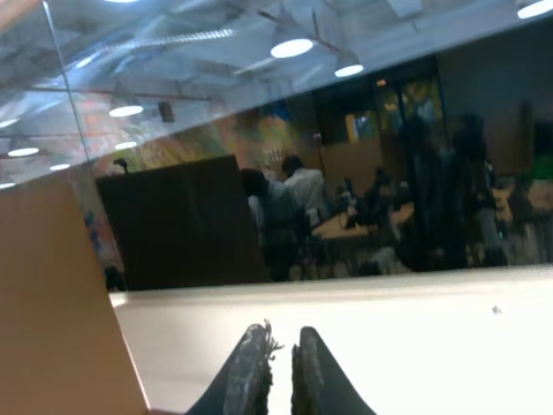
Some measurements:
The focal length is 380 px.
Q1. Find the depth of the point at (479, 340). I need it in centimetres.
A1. 71.5 cm.

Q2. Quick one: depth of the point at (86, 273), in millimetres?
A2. 1114 mm.

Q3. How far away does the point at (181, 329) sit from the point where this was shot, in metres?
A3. 1.074 m.

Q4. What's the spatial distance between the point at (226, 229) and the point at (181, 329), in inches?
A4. 12.2 in.

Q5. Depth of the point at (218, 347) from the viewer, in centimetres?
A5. 102.5 cm.

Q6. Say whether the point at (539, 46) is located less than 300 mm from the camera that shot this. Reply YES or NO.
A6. NO.

